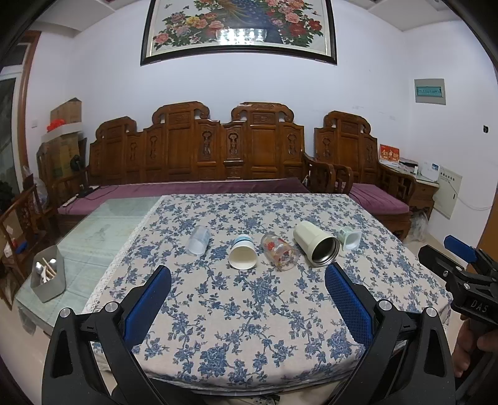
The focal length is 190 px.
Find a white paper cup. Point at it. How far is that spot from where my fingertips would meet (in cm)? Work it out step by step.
Where the fingertips would meet: pixel (248, 261), depth ≈ 13.1 cm
White paper cup: pixel (242, 258), depth ≈ 46.3 cm
Forward = object depth - fingertip depth = 46.3 - 13.1 = 33.2 cm
Right of the fingertips ≈ -1.4 cm
Down from the fingertips ≈ 7.9 cm
Distance = √(forward² + right² + down²) = √(33.2² + (-1.4)² + 7.9²) = 34.2 cm
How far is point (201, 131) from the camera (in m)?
1.47
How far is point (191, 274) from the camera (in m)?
0.45
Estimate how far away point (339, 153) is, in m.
1.54
